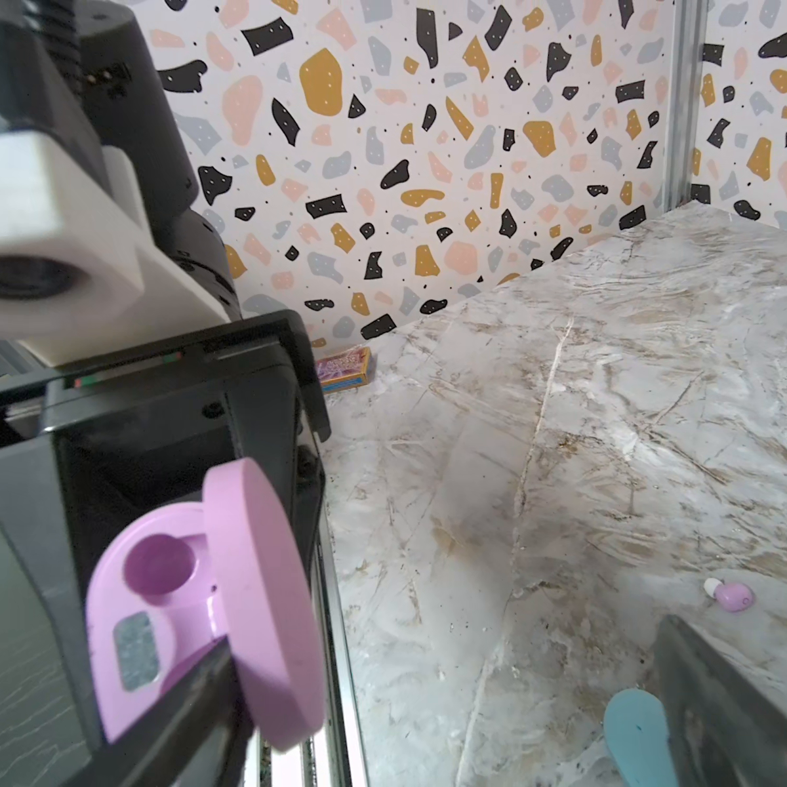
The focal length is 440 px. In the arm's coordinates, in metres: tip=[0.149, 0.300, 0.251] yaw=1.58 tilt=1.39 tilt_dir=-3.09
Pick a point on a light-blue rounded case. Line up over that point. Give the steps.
Light-blue rounded case: at (631, 736)
Spot straight below the gripper: below the image
Gap right in the image ≈ 0.054 m
Gap up in the image ≈ 0.040 m
Image right, in the arm's axes = (cos(yaw), sin(yaw)) = (cos(1.58), sin(1.58)) = (-0.009, 1.000)
Image up, in the arm's axes = (-sin(yaw), cos(yaw)) = (-1.000, -0.009)
Move = gap right × image right + gap up × image up = 0.054 × (-0.009, 1.000) + 0.040 × (-1.000, -0.009) = (-0.040, 0.054) m
New position = tip + move = (0.149, 0.300) + (-0.040, 0.054) = (0.109, 0.354) m
Length of the move = √((-0.040)² + 0.054²) = 0.067 m
Already lined up (within 0.02 m)? 0.067 ≥ 0.02, so no
